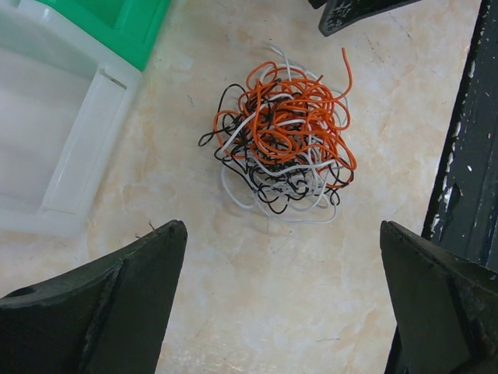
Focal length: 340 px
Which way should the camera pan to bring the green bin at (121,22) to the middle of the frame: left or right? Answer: left
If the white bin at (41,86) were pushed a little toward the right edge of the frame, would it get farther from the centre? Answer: no
